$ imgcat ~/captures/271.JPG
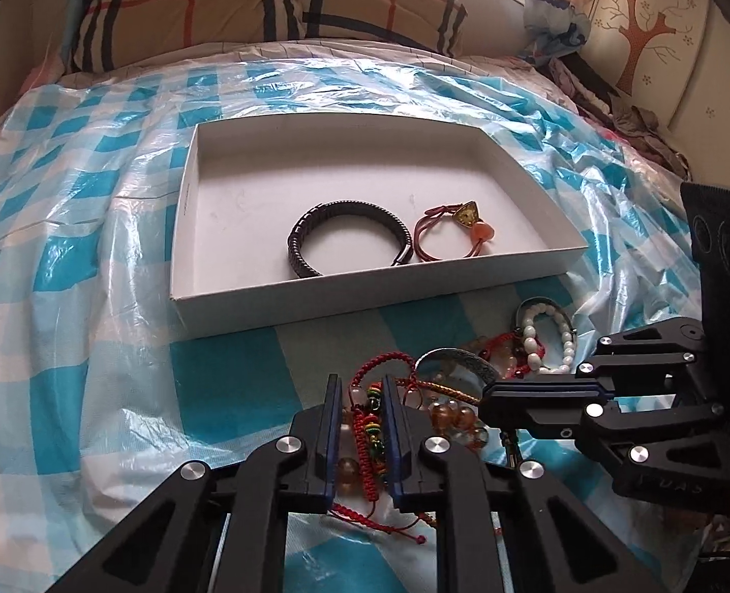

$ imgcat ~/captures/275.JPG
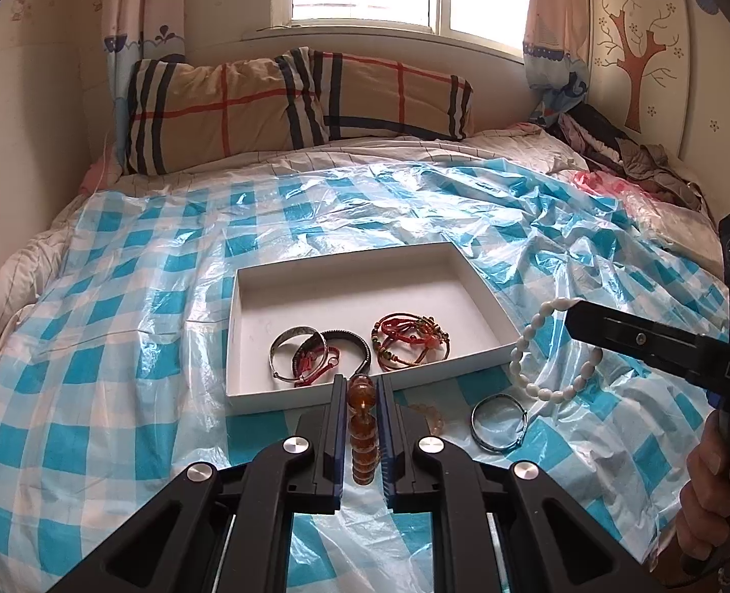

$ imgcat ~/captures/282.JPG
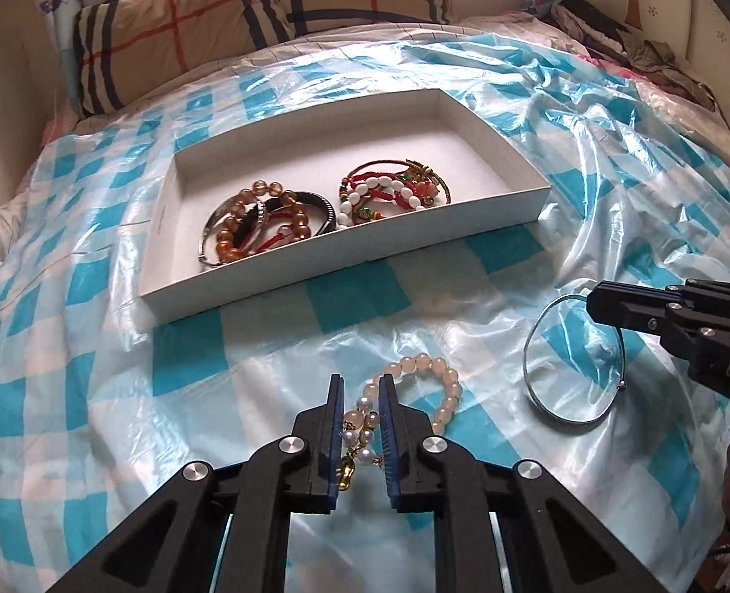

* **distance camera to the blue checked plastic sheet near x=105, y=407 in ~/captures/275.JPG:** 22.6 centimetres
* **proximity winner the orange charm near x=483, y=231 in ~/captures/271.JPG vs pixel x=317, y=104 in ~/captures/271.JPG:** the orange charm near x=483, y=231 in ~/captures/271.JPG
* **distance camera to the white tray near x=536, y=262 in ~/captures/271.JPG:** 19.5 centimetres
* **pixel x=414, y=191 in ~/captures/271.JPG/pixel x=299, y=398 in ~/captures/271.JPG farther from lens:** pixel x=414, y=191 in ~/captures/271.JPG
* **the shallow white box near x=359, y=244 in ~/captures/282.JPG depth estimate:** 18.5 centimetres
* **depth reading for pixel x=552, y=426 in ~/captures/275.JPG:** 24.6 centimetres
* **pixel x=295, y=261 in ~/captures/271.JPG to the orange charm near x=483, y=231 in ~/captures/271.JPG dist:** 13.8 centimetres
